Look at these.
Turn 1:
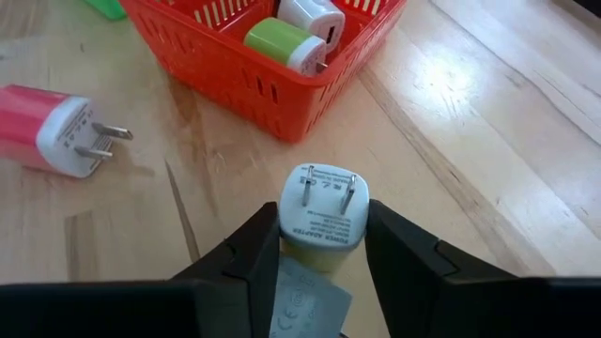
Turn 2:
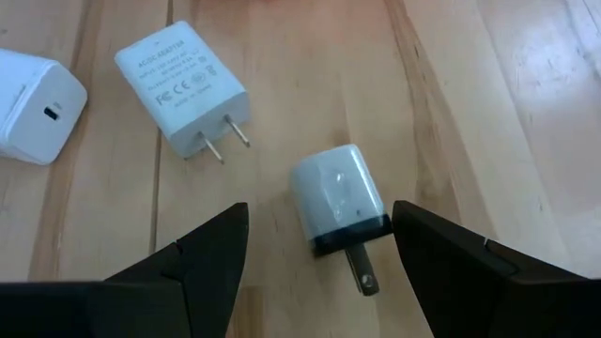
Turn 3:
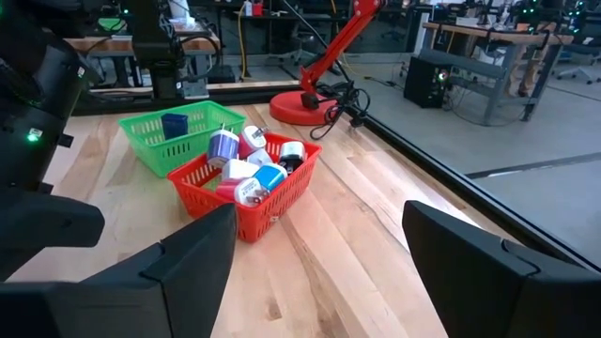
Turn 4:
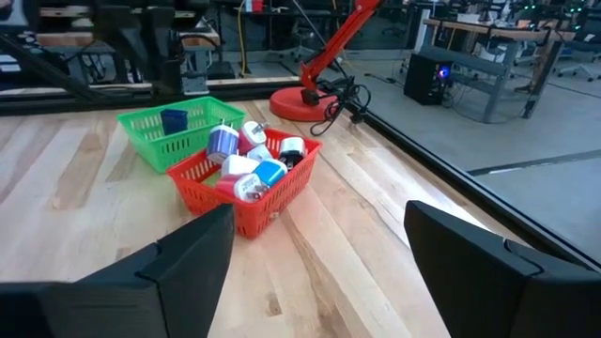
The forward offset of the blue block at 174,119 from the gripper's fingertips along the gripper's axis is 33.7 centimeters.
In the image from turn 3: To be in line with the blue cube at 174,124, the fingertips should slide 19.1 centimeters left.
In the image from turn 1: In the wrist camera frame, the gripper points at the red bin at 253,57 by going up.
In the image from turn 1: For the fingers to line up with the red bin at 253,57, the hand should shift 2.8 centimeters left.
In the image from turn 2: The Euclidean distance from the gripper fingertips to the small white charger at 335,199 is 0.8 centimeters.
